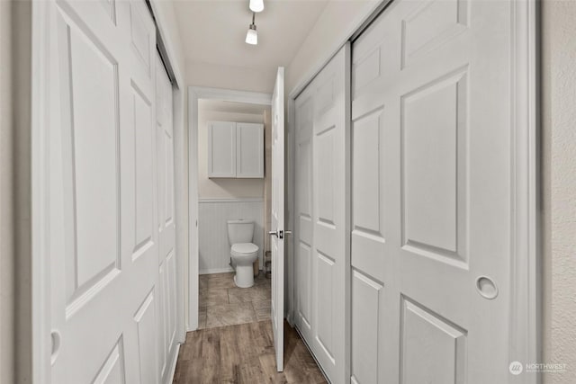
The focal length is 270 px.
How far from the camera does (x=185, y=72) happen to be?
232 cm

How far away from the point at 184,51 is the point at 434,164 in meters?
2.17

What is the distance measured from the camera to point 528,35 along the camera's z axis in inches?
24.7

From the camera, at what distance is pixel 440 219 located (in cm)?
90

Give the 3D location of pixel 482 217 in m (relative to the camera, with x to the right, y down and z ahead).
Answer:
(0.55, 0.07, 0.75)

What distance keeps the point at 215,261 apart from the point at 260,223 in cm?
82

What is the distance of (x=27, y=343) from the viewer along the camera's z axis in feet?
1.28

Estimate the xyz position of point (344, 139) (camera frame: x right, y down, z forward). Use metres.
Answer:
(0.31, -0.29, 1.46)

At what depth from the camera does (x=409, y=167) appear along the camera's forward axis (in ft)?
3.41

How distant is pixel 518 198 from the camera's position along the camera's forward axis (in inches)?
25.6

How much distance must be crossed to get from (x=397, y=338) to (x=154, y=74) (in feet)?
5.17

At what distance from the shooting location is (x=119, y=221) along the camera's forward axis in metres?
0.82

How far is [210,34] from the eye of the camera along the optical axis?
1.99m

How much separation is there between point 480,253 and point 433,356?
0.44 m

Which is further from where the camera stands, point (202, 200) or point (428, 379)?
point (202, 200)

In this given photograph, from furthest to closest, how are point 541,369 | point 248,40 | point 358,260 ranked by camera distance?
1. point 248,40
2. point 358,260
3. point 541,369

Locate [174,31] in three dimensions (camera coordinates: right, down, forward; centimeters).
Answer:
(-73, -103, 171)

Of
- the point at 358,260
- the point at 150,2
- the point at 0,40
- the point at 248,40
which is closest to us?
the point at 0,40

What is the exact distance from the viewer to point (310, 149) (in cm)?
197

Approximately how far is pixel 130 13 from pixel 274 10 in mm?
1084

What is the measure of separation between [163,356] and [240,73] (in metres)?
2.26

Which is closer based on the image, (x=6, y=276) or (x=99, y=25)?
(x=6, y=276)

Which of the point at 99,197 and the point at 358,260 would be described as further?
the point at 358,260
